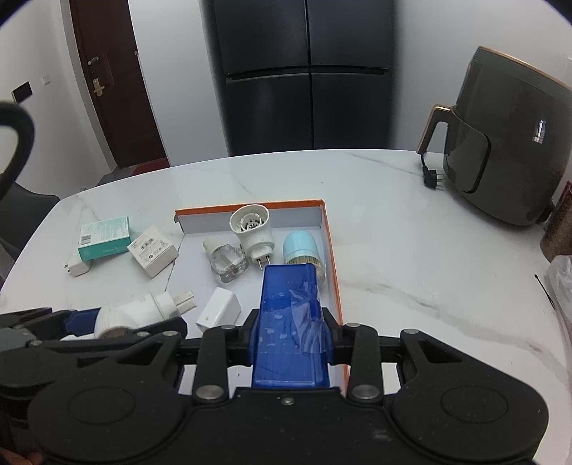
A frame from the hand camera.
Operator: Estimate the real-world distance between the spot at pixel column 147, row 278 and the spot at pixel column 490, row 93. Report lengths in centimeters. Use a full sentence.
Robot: The straight-line distance between the spot at pixel column 147, row 278 and the spot at pixel column 490, row 93 is 62.4 centimeters.
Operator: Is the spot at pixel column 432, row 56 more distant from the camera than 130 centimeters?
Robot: no
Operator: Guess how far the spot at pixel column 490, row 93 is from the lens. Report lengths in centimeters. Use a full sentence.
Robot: The range from the camera to the spot at pixel column 490, row 93 is 28.4 centimeters.
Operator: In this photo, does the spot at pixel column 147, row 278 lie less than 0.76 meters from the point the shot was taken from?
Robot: yes
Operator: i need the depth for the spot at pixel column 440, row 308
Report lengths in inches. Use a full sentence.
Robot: The camera sees the spot at pixel column 440, row 308 at a depth of 11.4 inches.
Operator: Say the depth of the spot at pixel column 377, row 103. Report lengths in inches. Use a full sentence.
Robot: Measured from the camera, the spot at pixel column 377, row 103 is 45.3 inches away.
